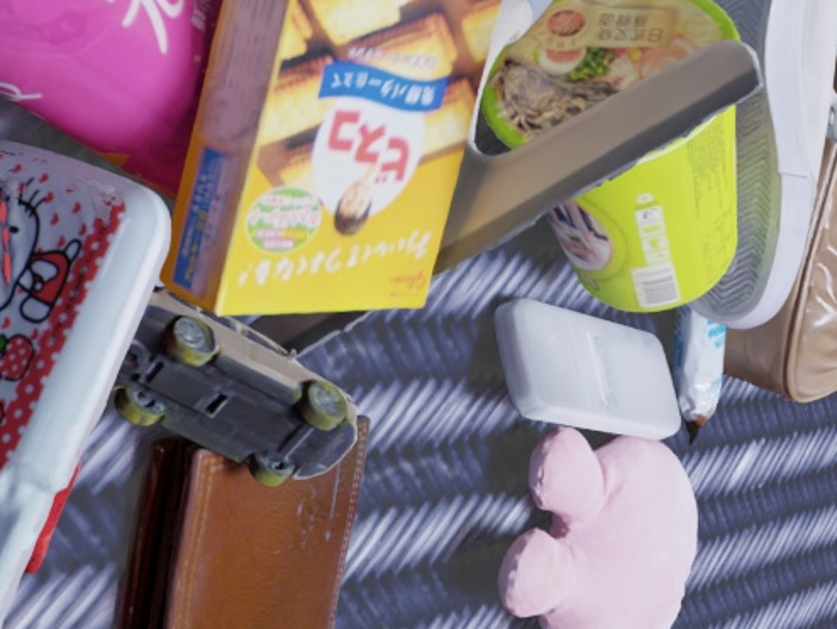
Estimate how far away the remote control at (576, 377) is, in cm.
74.3
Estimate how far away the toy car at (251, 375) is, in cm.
53.0
